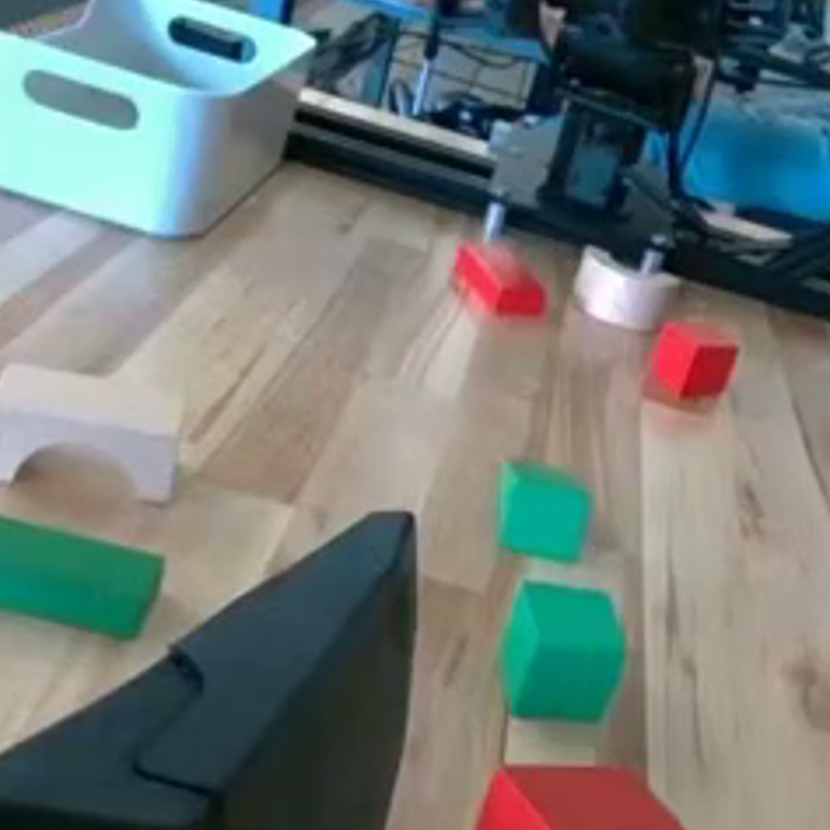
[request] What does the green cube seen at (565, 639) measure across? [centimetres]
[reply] around 3.7 centimetres
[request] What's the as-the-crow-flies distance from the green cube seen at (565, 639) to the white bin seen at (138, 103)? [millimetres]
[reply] around 356 millimetres
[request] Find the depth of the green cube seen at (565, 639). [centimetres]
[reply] around 34.8 centimetres
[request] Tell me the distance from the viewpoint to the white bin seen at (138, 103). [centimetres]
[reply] around 54.9 centimetres
